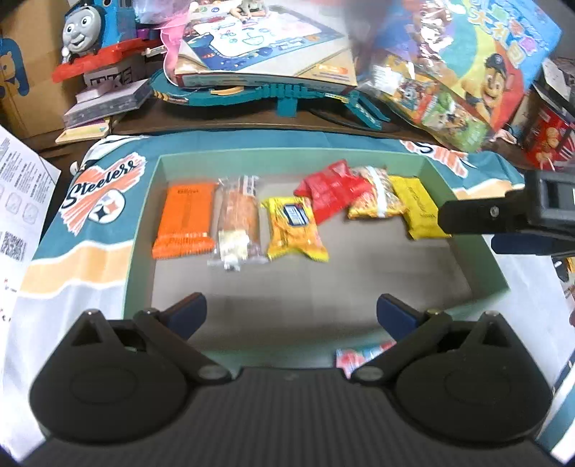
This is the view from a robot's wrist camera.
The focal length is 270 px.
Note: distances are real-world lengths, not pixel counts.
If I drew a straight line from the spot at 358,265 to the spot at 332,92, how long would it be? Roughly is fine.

It comes to 34 centimetres.

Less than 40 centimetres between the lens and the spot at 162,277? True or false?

true

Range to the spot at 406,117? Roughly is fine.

Roughly 49 centimetres.

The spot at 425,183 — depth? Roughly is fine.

37 centimetres or so.

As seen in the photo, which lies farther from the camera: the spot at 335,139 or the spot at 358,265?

The spot at 335,139, it's more distant.

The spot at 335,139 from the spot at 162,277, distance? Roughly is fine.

I'd say 37 centimetres.

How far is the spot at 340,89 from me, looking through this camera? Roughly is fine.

The depth is 44 centimetres.

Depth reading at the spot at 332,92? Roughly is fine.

It's roughly 45 centimetres from the lens.

